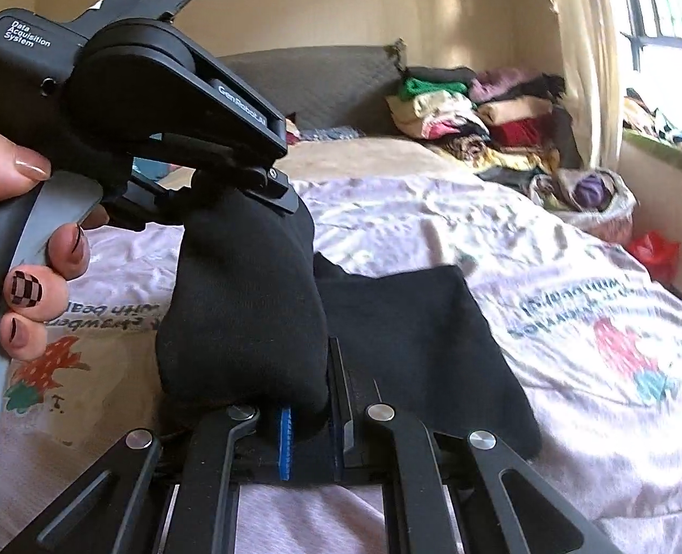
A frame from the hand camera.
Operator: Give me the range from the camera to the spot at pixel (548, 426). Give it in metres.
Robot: Its depth is about 0.171 m.
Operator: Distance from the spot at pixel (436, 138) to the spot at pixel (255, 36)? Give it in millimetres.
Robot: Just about 1424 mm.
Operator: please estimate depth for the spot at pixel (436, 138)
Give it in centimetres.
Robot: I'd say 150.4 cm.
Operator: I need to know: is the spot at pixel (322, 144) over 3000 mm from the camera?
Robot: No
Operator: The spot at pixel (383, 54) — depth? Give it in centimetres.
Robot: Looks like 176.3 cm.
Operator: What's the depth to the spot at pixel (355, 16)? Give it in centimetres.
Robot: It's roughly 175.6 cm from the lens.
